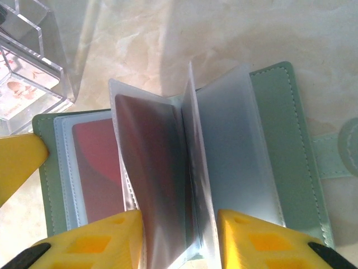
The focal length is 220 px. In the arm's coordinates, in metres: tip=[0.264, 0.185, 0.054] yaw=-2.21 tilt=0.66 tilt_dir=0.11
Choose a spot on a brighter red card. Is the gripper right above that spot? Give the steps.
Brighter red card: at (95, 163)
Spot straight below the gripper: (201, 205)
Gap right in the picture ≈ -0.058 m
Gap up in the picture ≈ 0.021 m
Picture right, in the arm's axes = (cos(yaw), sin(yaw)) = (cos(-2.21), sin(-2.21)) = (-0.597, -0.803)
Picture up, in the arm's axes = (-sin(yaw), cos(yaw)) = (0.803, -0.597)
Move = gap right * picture right + gap up * picture up = -0.058 * (-0.597, -0.803) + 0.021 * (0.803, -0.597) = (0.051, 0.034) m
Goal = tip + move = (0.264, 0.185) + (0.051, 0.034) = (0.315, 0.219) m
Length of the move = sqrt(0.051^2 + 0.034^2) = 0.061 m
Lined up (within 0.02 m)? 0.061 >= 0.02, so no
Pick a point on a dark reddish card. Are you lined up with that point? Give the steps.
Dark reddish card: at (151, 168)
Spot straight below the gripper: (201, 205)
Gap right in the picture ≈ -0.017 m
Gap up in the picture ≈ 0.021 m
Picture right, in the arm's axes = (cos(yaw), sin(yaw)) = (cos(-2.21), sin(-2.21)) = (-0.597, -0.803)
Picture up, in the arm's axes = (-sin(yaw), cos(yaw)) = (0.803, -0.597)
Move = gap right * picture right + gap up * picture up = -0.017 * (-0.597, -0.803) + 0.021 * (0.803, -0.597) = (0.027, 0.001) m
Goal = tip + move = (0.264, 0.185) + (0.027, 0.001) = (0.291, 0.186) m
Length of the move = sqrt(0.027^2 + 0.001^2) = 0.027 m
Lined up (within 0.02 m)? 0.027 >= 0.02, so no
